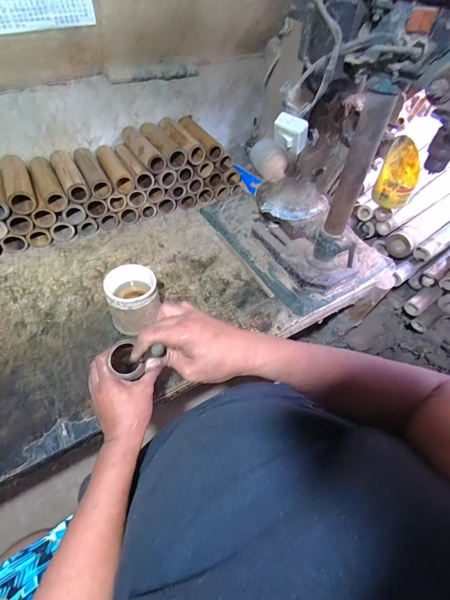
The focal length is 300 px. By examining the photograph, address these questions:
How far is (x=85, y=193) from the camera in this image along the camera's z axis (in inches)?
28.85

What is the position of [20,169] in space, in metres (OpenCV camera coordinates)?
(-0.500, -0.319, 0.724)

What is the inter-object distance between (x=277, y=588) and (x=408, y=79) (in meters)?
0.593

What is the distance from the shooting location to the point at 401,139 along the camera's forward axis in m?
0.711

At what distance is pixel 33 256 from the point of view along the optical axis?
751mm

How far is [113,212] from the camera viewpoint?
811mm

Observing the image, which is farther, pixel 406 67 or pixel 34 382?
pixel 34 382

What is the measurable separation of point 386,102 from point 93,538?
70.5 cm

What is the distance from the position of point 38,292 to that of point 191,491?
58.4 centimetres

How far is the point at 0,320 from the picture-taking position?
0.634m

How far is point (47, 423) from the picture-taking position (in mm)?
524

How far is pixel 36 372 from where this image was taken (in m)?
0.575

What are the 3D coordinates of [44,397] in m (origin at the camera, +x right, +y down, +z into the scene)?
(-0.334, 0.180, 0.551)

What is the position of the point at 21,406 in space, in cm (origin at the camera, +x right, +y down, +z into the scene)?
(-37.0, 19.4, 54.0)

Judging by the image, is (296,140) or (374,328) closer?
(296,140)

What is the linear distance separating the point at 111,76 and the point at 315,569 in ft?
3.278

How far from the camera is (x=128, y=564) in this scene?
0.288 meters

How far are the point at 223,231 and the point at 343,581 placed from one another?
0.771 metres

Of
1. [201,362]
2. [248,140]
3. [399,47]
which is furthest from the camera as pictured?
[248,140]

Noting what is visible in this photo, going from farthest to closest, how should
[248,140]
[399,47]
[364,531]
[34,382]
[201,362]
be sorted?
[248,140], [34,382], [399,47], [201,362], [364,531]

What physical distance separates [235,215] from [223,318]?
0.380 metres

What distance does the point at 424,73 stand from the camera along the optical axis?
0.391 metres

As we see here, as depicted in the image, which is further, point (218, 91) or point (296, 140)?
point (218, 91)
